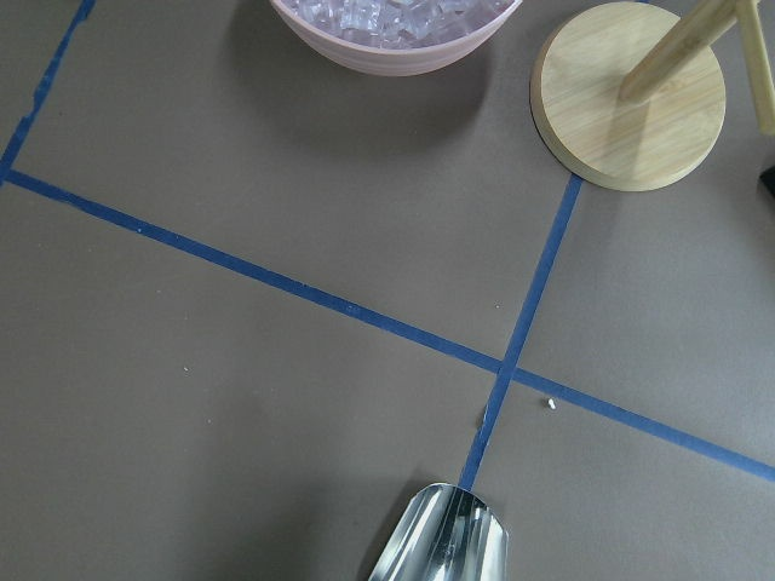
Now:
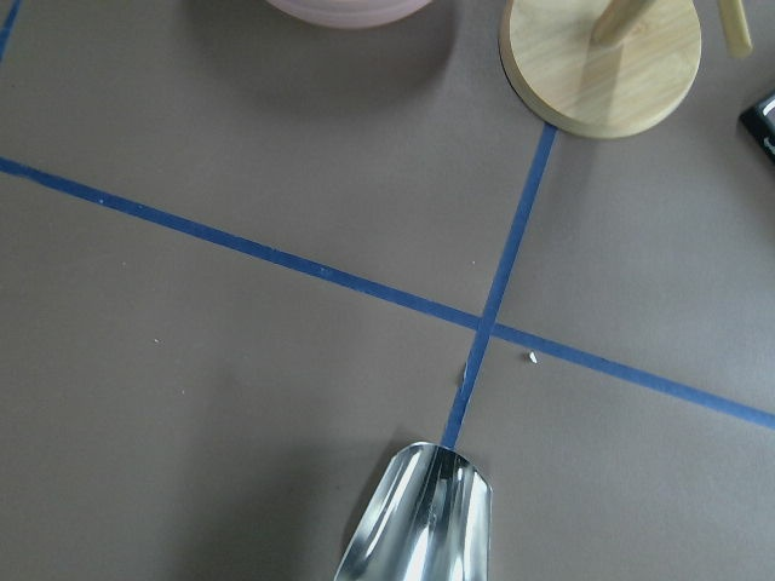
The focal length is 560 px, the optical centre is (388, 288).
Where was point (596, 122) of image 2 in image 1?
[621, 176]
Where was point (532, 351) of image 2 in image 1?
[551, 397]
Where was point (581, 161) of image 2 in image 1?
[606, 213]
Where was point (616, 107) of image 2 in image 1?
[642, 162]
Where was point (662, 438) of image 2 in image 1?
[676, 489]
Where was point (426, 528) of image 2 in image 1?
[442, 568]
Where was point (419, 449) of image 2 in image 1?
[438, 489]
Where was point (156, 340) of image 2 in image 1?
[185, 369]
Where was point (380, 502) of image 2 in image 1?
[399, 540]
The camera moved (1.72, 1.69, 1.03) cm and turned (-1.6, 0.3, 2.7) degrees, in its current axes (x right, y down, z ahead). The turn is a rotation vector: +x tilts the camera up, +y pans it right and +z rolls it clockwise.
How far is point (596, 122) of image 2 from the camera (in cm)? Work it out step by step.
Match in image 1: (621, 176)
Lens distortion: small
Corrected for the turn = (621, 176) rotated by (1.6, -0.3, -2.7) degrees = (613, 149)
Shift in y = 149 - 122 = 27 px
Pixels from centre = 149 - 288 = -139 px
Depth = (focal length · move down - pixels from centre · move ahead) / shift = (560 · 1.69 - (-139) · 1.03) / 27 = (946.4 - (-143.17)) / 27 = 1089.57 / 27 = 40.4 cm
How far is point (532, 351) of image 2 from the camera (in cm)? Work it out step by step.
Match in image 1: (551, 397)
Lens distortion: small
Corrected for the turn = (551, 397) rotated by (1.6, -0.3, -2.7) degrees = (552, 373)
Shift in y = 373 - 351 = 22 px
Pixels from centre = 373 - 288 = 85 px
Depth = (focal length · move down - pixels from centre · move ahead) / shift = (560 · 1.69 - 85 · 1.03) / 22 = (946.4 - 87.55) / 22 = 858.85 / 22 = 39.0 cm
